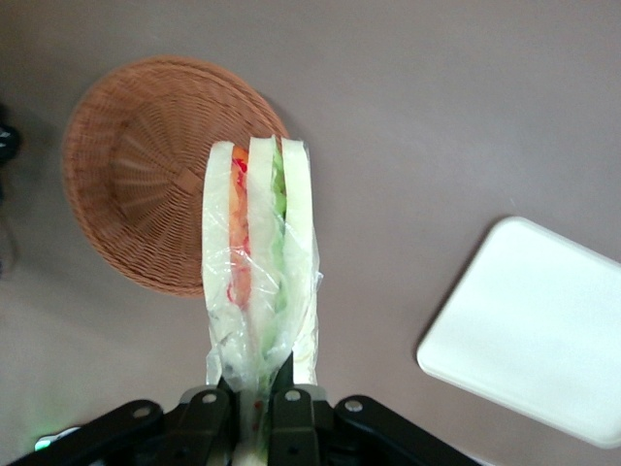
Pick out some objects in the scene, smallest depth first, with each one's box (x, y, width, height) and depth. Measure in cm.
- brown wicker basket: [64, 56, 223, 241], 48.8 cm
- white cutting board: [417, 217, 204, 231], 55.6 cm

